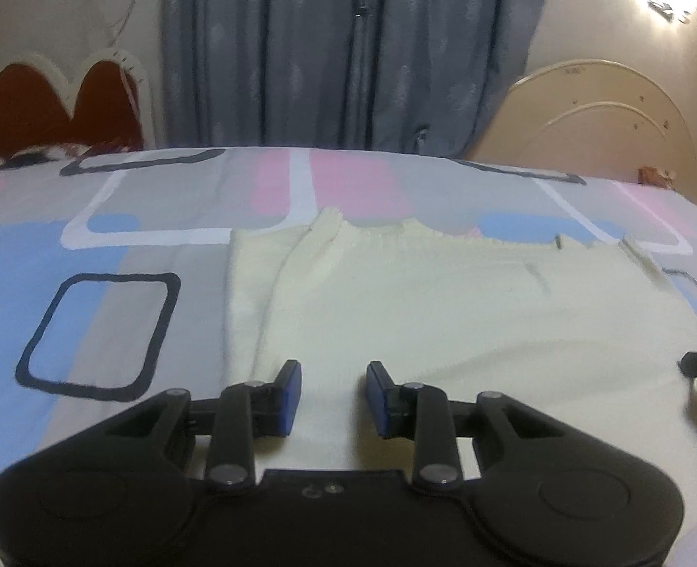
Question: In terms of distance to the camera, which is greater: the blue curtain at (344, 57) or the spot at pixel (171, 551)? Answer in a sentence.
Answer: As for the blue curtain at (344, 57) and the spot at pixel (171, 551), the farther away is the blue curtain at (344, 57).

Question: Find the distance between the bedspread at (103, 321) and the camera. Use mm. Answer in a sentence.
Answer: The estimated depth of the bedspread at (103, 321) from the camera is 187 mm.

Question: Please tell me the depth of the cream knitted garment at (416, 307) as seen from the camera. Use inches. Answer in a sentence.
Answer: The distance from the camera to the cream knitted garment at (416, 307) is 8.6 in.

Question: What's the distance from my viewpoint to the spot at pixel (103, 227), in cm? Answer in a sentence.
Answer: Looking through the camera, the spot at pixel (103, 227) is about 26.7 cm away.

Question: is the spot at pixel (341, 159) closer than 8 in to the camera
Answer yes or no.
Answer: No.

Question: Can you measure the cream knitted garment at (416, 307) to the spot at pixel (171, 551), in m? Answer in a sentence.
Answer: The spot at pixel (171, 551) lies at a distance from the cream knitted garment at (416, 307) of about 0.195 m.

